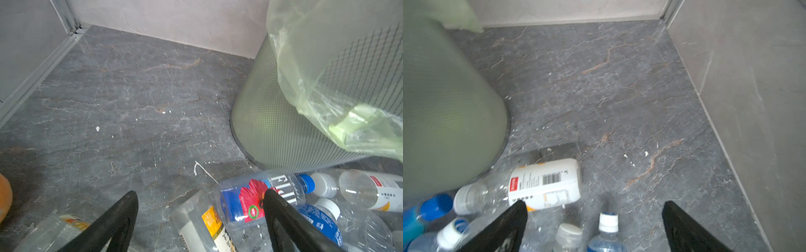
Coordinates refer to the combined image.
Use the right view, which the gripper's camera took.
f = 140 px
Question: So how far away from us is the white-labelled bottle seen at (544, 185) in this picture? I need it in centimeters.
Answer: 20.8 cm

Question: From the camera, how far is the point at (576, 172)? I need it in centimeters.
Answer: 22.2 cm

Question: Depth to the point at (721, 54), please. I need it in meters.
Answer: 0.364 m

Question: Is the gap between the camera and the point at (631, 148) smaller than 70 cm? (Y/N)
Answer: Y

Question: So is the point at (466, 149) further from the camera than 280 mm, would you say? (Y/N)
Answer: N

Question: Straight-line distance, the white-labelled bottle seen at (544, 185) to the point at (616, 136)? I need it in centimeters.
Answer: 17.1 cm

